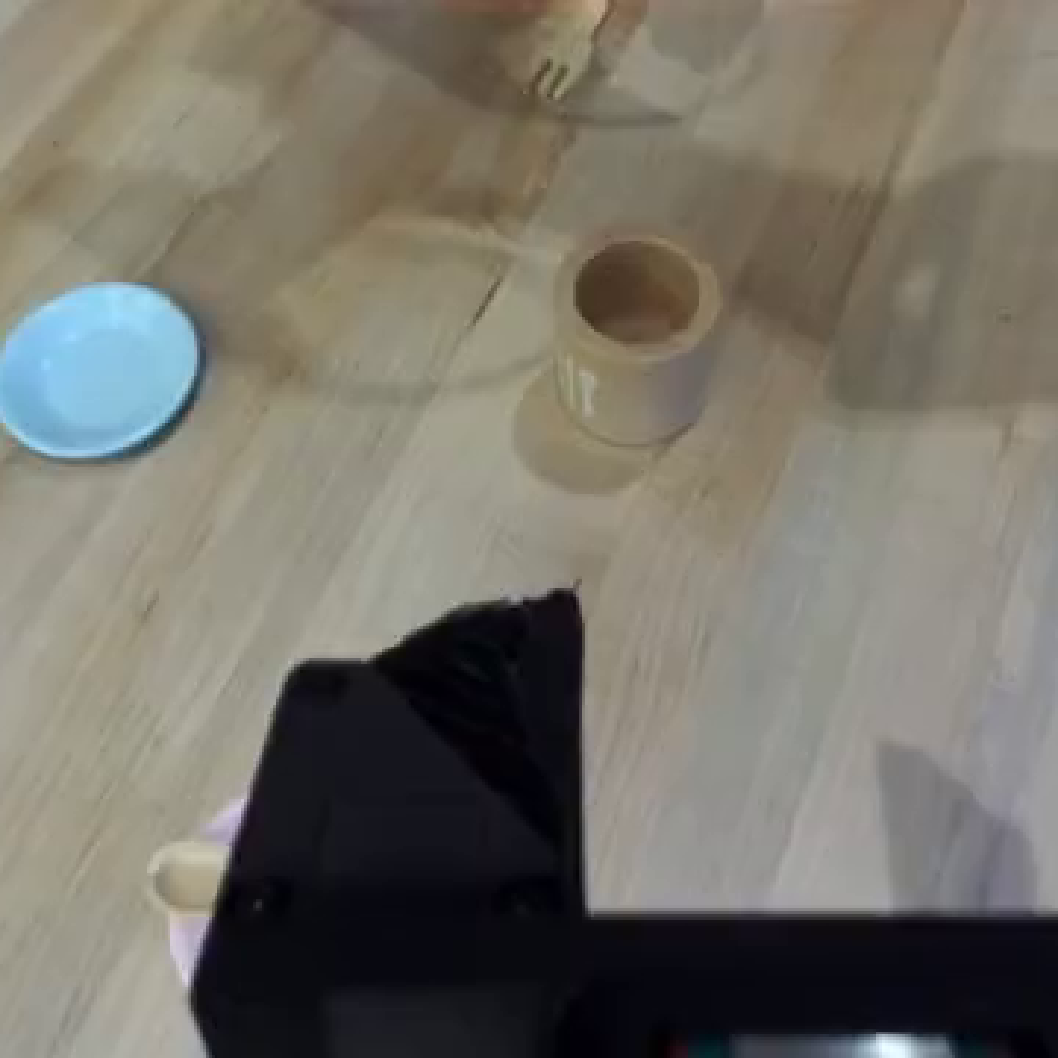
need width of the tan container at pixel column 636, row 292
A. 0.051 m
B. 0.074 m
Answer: A.
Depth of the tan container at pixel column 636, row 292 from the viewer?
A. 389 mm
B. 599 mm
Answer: A.
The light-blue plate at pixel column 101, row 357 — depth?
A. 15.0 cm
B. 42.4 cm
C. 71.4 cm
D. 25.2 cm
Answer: B.
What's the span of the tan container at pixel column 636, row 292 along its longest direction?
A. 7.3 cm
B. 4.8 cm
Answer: A.
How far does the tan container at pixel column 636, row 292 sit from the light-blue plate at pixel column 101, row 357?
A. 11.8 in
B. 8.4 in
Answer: B.
